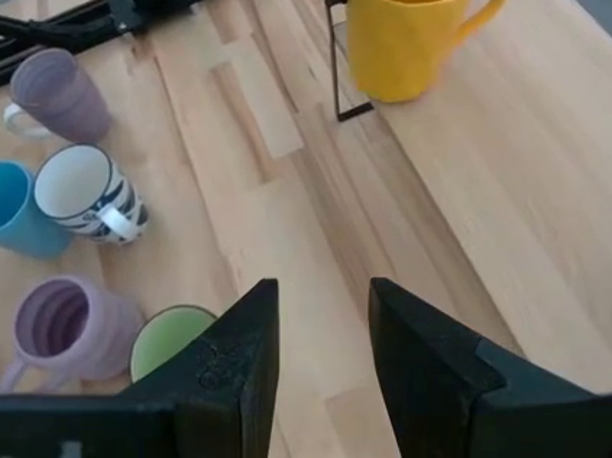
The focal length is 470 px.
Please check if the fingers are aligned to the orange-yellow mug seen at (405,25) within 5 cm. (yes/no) No.
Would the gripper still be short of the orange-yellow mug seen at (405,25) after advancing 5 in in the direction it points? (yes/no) Yes.
